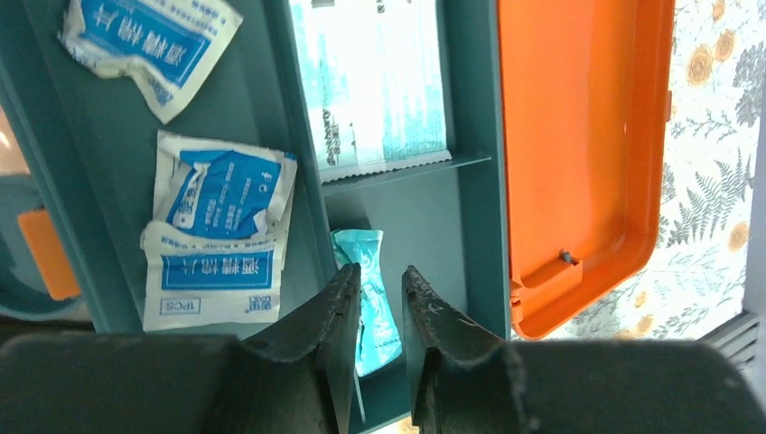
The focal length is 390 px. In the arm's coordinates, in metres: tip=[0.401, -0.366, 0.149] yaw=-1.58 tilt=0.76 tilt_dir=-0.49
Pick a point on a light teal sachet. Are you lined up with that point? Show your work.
Light teal sachet: at (355, 241)
Spot straight below the gripper: (361, 256)
Gap right in the image ≈ -0.002 m
Gap up in the image ≈ 0.006 m
Image right, in the arm's axes = (cos(yaw), sin(yaw)) = (cos(-1.58), sin(-1.58)) = (-0.009, -1.000)
Image up, in the arm's axes = (-sin(yaw), cos(yaw)) = (1.000, -0.009)
Move = gap right · image right + gap up · image up = -0.002 · (-0.009, -1.000) + 0.006 · (1.000, -0.009) = (0.006, 0.002) m
Goal = tip + move = (0.401, -0.366) + (0.006, 0.002) = (0.407, -0.364) m
Distance to move = √(0.006² + 0.002²) = 0.006 m
Lined up (within 0.02 m)? 0.006 < 0.02, so yes
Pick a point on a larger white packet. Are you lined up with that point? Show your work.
Larger white packet: at (155, 41)
Spot straight below the gripper: (361, 256)
Gap right in the image ≈ -0.069 m
Gap up in the image ≈ 0.080 m
Image right, in the arm's axes = (cos(yaw), sin(yaw)) = (cos(-1.58), sin(-1.58)) = (-0.009, -1.000)
Image up, in the arm's axes = (-sin(yaw), cos(yaw)) = (1.000, -0.009)
Move = gap right · image right + gap up · image up = -0.069 · (-0.009, -1.000) + 0.080 · (1.000, -0.009) = (0.081, 0.068) m
Goal = tip + move = (0.401, -0.366) + (0.081, 0.068) = (0.482, -0.298) m
Distance to move = √(0.081² + 0.068²) = 0.106 m
Lined up (within 0.02 m)? 0.106 ≥ 0.02, so no
